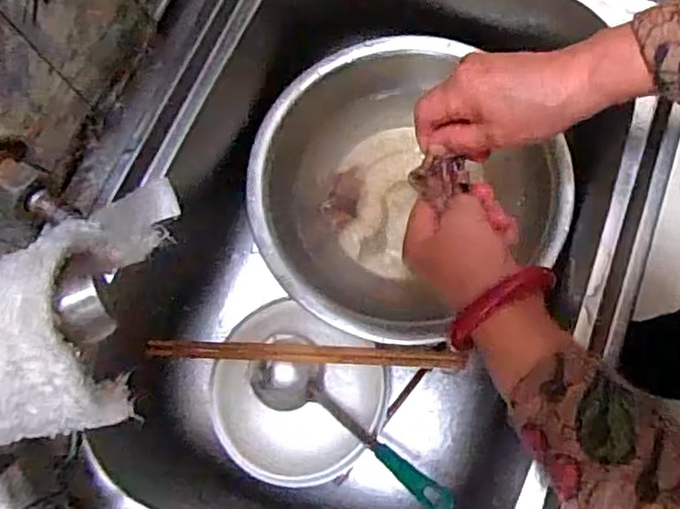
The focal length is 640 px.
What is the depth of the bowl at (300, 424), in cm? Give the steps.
Endpoints: (213, 364), (366, 449)
Physical size ≈ 14.7 cm
Size in pixels = √((366 − 213)² + (449 − 364)²) = 175 px
Depth = focal length × physical size ÷ size in pixels = 640 × 14.7 ÷ 175 = 53.8 cm
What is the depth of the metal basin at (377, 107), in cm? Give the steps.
Endpoints: (246, 189), (574, 189)
Physical size ≈ 30.7 cm
Size in pixels = 574 − 246 = 328 px
Depth = focal length × physical size ÷ size in pixels = 640 × 30.7 ÷ 328 = 59.9 cm
